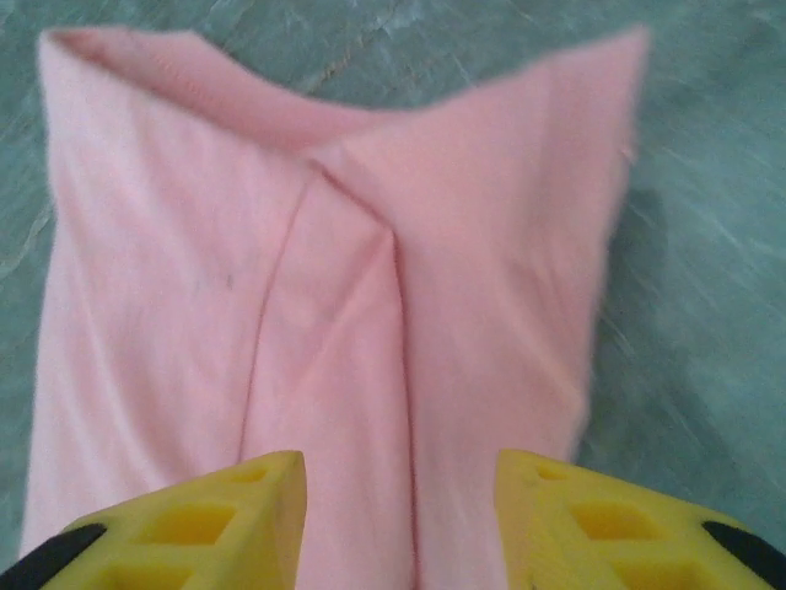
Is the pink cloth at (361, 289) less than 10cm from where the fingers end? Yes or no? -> Yes
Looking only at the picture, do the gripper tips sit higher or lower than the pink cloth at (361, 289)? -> Lower
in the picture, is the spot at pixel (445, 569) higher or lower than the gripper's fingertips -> Lower
